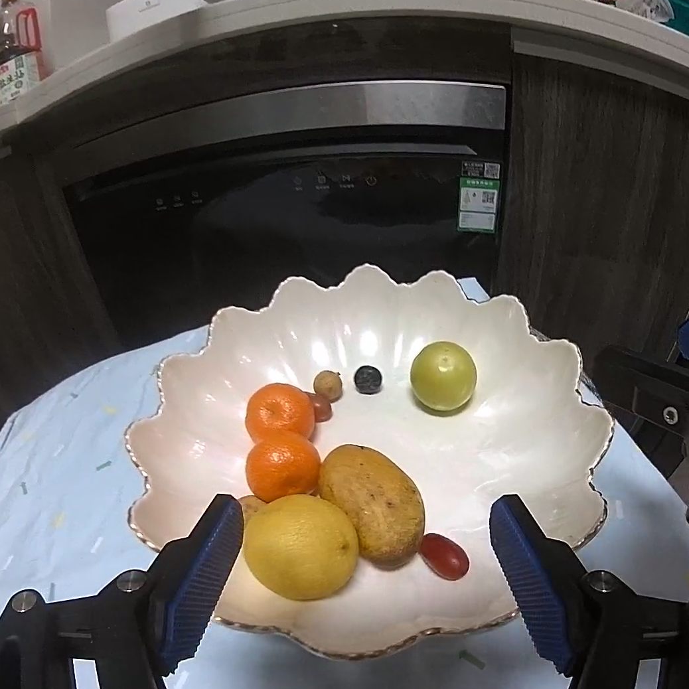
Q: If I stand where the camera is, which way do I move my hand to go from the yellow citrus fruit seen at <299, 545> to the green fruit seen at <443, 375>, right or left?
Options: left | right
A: right
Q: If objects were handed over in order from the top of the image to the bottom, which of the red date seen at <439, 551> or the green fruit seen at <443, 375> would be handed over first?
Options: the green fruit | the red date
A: the green fruit
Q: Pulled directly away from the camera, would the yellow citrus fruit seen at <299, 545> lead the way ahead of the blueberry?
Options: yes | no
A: no
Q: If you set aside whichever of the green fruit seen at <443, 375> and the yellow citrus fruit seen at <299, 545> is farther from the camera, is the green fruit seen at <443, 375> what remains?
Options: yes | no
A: no
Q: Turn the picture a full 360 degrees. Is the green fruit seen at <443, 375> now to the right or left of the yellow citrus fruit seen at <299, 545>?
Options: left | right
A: right
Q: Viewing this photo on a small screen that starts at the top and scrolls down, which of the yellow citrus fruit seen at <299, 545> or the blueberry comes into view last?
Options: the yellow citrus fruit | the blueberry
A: the yellow citrus fruit
